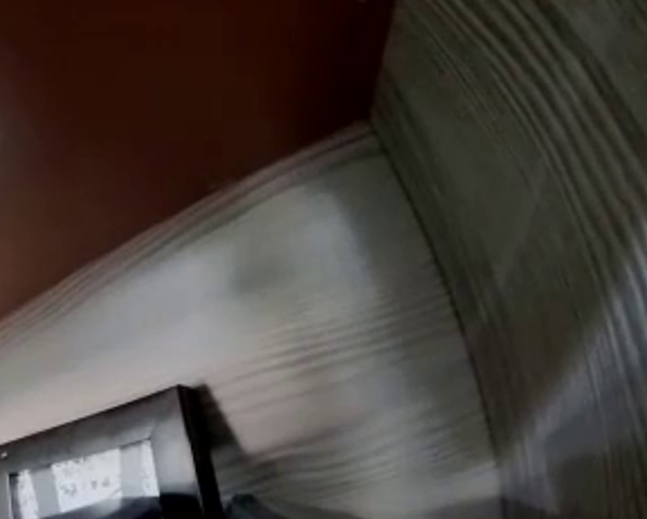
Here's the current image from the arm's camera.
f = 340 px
how much farther the point at (x=452, y=306) is than the point at (x=32, y=212)	4.5 cm
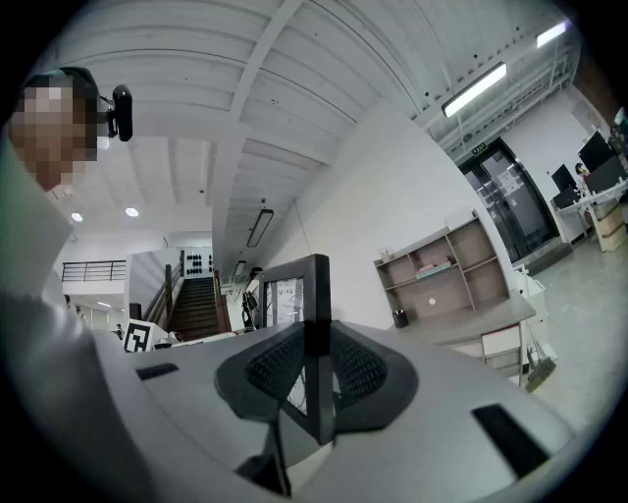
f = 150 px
how much farther the point at (x=254, y=209) is than the point at (x=392, y=266)	121.8 cm
